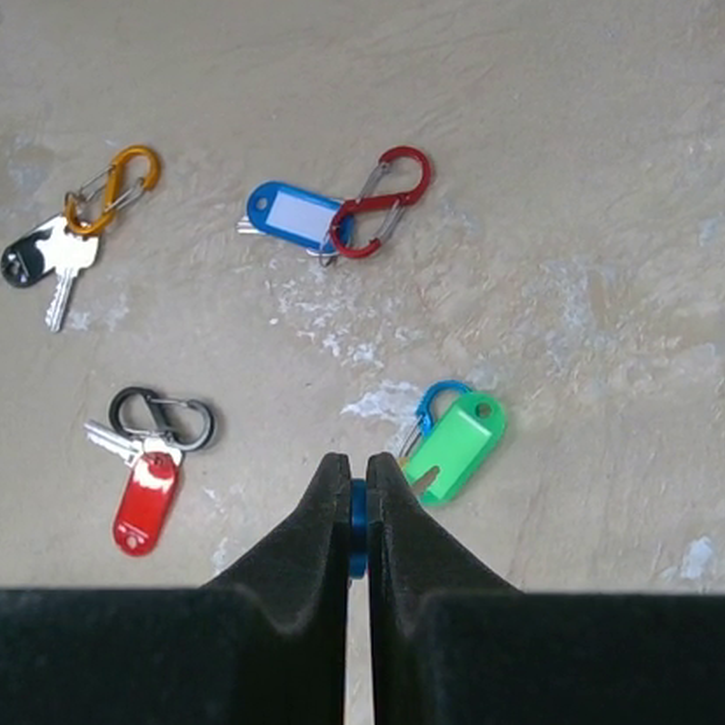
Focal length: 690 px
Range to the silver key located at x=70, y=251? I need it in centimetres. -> 31.7 cm
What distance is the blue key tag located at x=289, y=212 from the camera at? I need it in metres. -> 0.287 m
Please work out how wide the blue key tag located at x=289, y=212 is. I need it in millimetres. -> 22 mm
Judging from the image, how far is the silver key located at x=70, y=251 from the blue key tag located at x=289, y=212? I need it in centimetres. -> 10.9 cm
